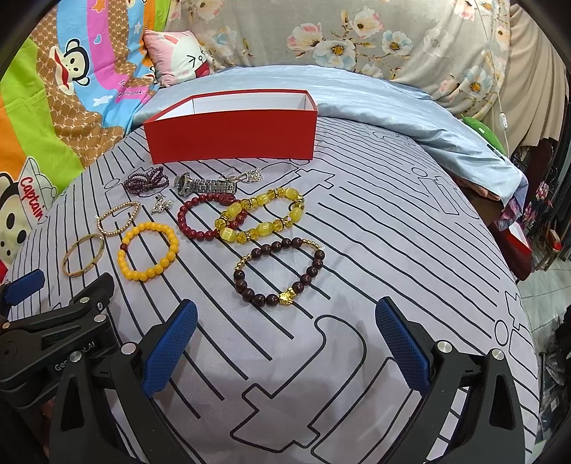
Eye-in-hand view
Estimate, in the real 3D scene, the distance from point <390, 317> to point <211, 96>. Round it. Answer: Approximately 0.44 meters
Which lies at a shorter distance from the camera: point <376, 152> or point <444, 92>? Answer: Point <376, 152>
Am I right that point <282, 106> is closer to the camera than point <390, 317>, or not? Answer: No
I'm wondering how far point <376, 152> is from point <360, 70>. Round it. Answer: Approximately 1.01 meters
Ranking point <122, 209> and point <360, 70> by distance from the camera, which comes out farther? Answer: Point <360, 70>
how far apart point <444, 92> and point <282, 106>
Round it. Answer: Approximately 1.09 meters
